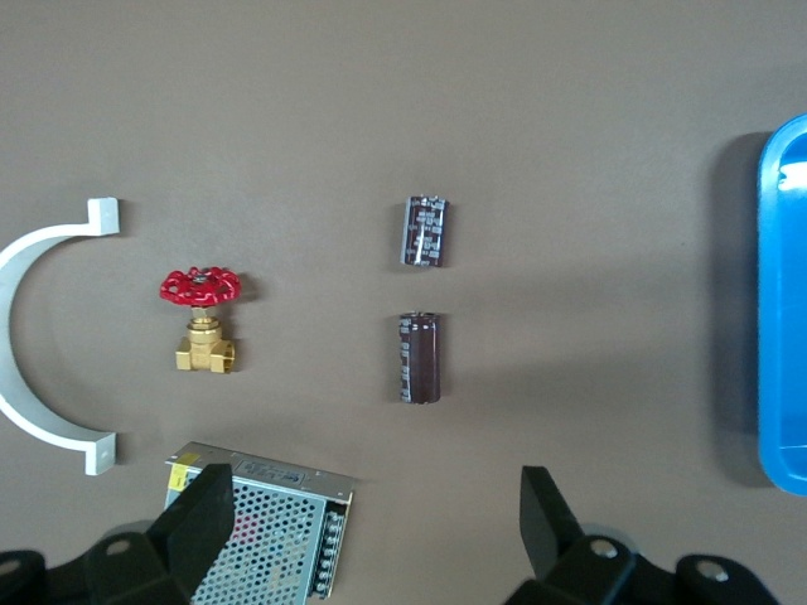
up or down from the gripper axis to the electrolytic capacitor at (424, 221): up
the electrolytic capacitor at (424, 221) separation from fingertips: 20.3 centimeters
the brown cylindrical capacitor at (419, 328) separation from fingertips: 17.8 centimeters
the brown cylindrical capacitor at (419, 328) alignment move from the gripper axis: right by 1.8 centimeters, up by 3.3 centimeters
